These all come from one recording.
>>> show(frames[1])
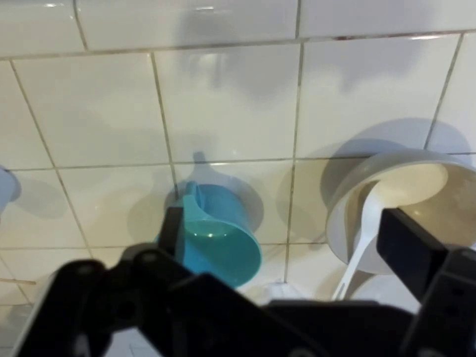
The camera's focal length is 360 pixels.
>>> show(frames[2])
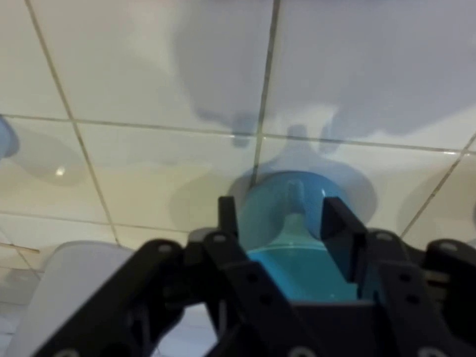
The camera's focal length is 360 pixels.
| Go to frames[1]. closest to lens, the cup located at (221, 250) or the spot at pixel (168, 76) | The spot at pixel (168, 76) |
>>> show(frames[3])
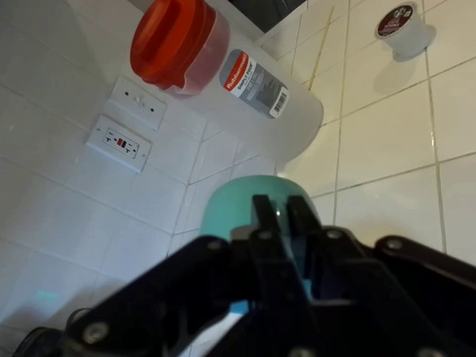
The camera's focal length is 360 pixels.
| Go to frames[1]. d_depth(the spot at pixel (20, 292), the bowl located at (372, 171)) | 17 centimetres |
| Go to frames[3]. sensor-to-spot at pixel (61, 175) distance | 57 centimetres |
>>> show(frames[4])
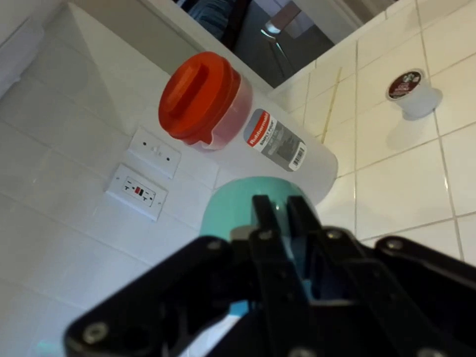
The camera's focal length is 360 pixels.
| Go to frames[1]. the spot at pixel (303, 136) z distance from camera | 31 centimetres |
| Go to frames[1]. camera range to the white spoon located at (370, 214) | 33 centimetres |
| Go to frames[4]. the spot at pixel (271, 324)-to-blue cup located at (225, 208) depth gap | 11 centimetres |
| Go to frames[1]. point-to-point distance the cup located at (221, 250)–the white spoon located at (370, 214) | 14 centimetres |
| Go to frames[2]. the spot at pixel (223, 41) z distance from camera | 17 centimetres |
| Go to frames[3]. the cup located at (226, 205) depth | 20 centimetres |
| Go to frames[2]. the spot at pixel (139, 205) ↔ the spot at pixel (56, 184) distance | 6 centimetres |
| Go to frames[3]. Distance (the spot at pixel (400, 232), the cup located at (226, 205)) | 22 centimetres |
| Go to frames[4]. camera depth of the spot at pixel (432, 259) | 12 centimetres |
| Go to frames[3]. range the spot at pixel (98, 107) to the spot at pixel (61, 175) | 15 centimetres |
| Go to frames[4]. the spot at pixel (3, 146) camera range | 55 centimetres |
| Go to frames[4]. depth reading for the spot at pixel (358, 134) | 55 centimetres |
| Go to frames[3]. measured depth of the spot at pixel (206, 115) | 47 centimetres |
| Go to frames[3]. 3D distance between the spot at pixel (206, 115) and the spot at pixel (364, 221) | 23 centimetres |
